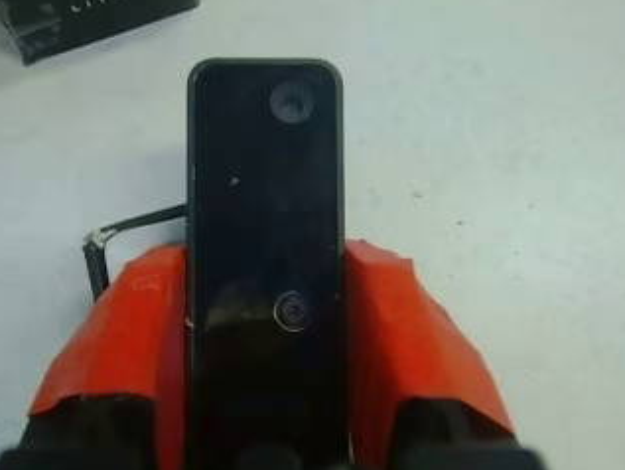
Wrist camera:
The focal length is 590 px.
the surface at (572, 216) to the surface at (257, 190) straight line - 83mm
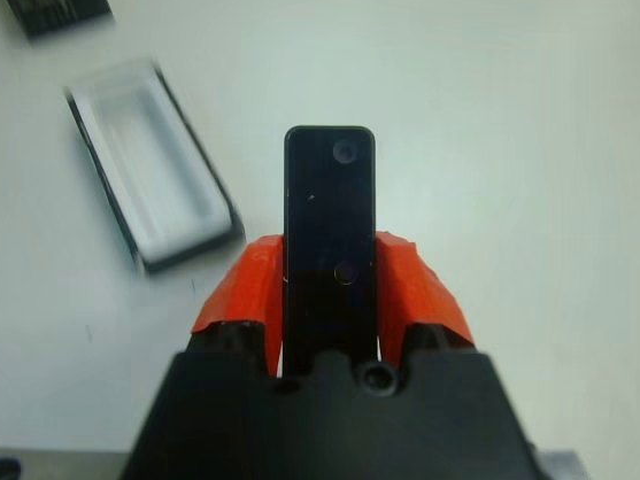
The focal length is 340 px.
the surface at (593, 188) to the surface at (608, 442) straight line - 154mm
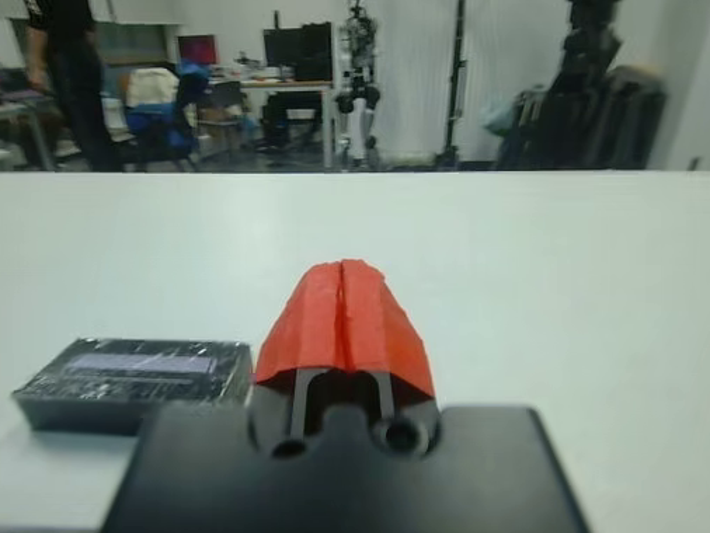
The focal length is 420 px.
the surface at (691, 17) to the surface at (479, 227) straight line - 2412mm
